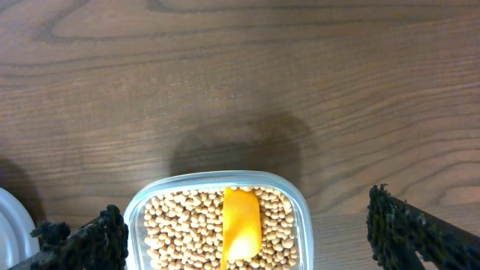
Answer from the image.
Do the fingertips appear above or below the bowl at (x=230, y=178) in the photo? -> below
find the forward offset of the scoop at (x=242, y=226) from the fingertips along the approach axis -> 3.3 in
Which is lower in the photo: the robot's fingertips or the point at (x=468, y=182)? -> the robot's fingertips
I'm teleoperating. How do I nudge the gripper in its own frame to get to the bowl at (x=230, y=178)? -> 0.3 in left, 2.0 in down, 4.0 in forward
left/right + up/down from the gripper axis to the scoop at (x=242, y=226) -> 0.1 in right, 3.4 in down
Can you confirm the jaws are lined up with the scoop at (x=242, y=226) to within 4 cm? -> no
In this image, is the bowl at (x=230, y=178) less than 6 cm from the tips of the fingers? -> no
